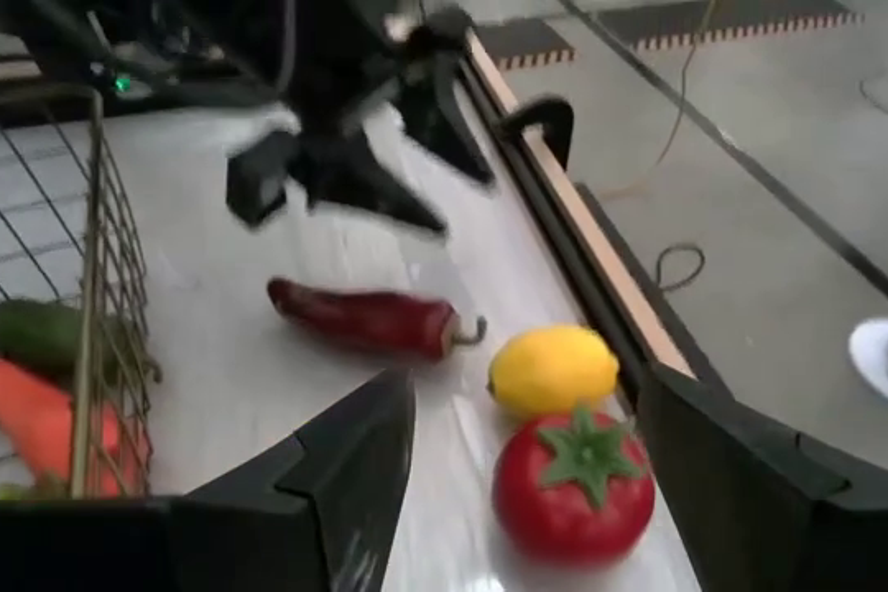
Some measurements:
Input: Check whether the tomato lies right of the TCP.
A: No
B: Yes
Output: B
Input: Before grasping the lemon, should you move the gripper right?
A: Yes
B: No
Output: A
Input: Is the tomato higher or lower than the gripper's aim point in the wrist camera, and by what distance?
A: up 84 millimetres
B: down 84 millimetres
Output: B
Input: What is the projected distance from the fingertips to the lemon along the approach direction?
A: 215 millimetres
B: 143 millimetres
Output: B
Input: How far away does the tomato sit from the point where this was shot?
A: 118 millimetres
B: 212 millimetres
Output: B
